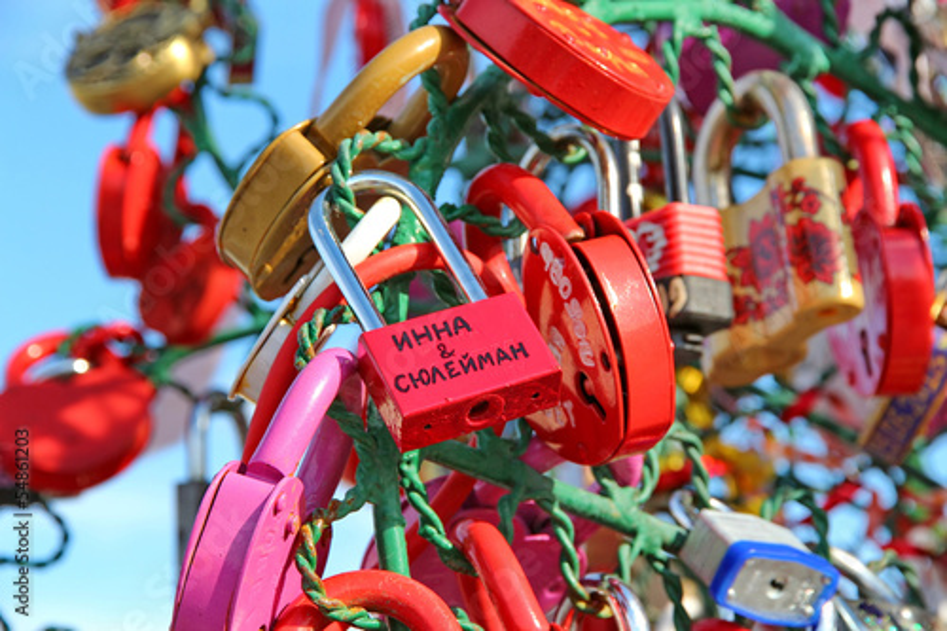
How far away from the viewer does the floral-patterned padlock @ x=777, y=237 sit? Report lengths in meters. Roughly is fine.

The depth is 0.55 m.

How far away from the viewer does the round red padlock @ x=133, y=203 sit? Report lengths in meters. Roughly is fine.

The depth is 0.86 m.

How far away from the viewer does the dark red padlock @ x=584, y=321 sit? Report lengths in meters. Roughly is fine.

The depth is 0.44 m.

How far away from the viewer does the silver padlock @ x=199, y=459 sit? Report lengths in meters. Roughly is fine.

The depth is 0.68 m.

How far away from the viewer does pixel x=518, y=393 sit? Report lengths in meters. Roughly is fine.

The depth is 0.41 m.

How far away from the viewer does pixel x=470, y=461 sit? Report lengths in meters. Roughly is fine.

The depth is 0.47 m.

